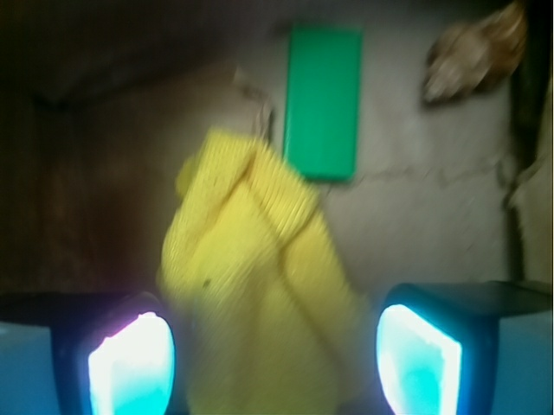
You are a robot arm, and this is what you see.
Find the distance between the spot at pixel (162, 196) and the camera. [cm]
about 13.1 cm

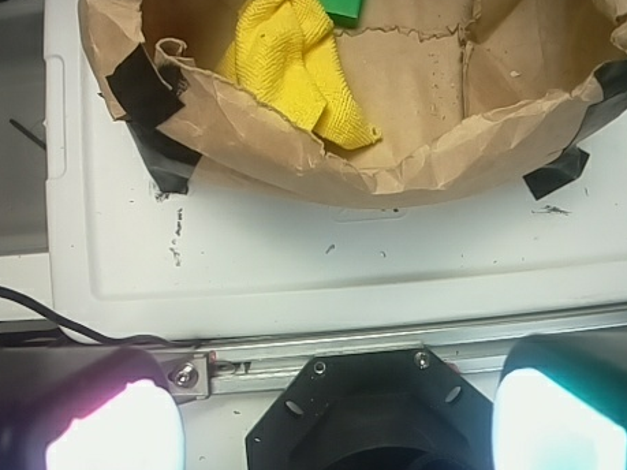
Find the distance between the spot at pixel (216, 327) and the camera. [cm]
about 28.3 cm

